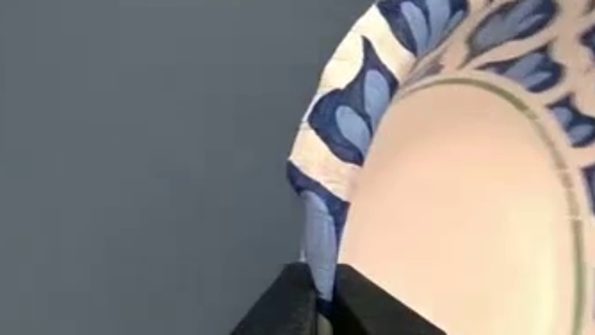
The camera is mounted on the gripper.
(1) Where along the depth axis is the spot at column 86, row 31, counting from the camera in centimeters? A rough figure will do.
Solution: 30 cm.
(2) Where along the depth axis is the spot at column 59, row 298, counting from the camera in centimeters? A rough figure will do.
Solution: 25 cm.
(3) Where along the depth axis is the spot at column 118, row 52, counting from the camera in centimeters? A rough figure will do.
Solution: 31 cm.
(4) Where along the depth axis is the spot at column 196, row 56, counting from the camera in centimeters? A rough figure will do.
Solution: 32 cm.
